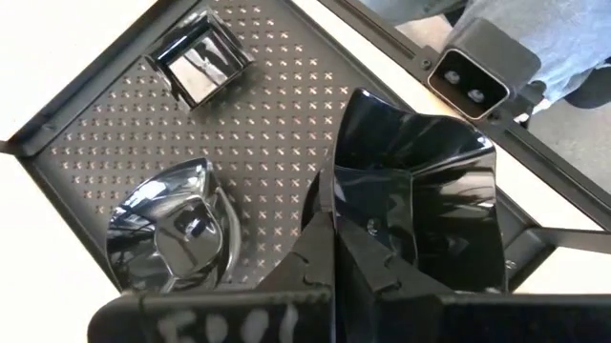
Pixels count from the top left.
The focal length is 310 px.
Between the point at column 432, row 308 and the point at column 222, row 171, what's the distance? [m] 0.202
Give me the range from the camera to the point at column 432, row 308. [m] 0.040
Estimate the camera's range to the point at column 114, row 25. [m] 0.252
